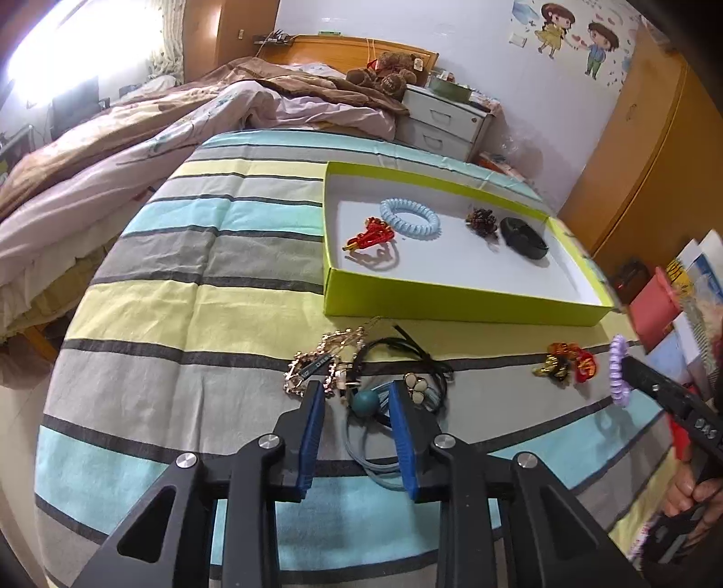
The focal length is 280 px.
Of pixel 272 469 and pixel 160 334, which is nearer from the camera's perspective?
pixel 272 469

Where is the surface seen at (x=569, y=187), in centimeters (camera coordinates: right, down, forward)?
(126.8, -77.4, 118.1)

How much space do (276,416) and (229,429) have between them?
0.92 inches

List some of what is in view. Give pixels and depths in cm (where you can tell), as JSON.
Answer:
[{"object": "green tray", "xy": [451, 302], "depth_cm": 15.6}, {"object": "striped bed cover", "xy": [180, 272], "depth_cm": 14.8}, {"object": "blue coil hair tie", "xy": [410, 218]}, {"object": "teal bead", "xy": [363, 402], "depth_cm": 12.0}]

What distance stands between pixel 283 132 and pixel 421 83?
1.254 metres

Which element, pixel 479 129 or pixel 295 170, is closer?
pixel 295 170

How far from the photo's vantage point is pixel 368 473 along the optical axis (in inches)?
4.32

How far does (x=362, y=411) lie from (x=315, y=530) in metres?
0.059

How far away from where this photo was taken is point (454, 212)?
267 mm

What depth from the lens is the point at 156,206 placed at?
0.186 meters

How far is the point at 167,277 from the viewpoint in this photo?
143 mm

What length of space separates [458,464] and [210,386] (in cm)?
11.2

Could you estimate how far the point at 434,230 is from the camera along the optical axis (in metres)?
0.227

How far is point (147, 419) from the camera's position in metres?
0.097

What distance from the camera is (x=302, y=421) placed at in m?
0.090

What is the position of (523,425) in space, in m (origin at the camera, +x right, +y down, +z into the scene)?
(0.100, 0.066, 0.138)

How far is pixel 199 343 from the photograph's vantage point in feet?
0.420

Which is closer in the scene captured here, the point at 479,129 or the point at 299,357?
the point at 299,357
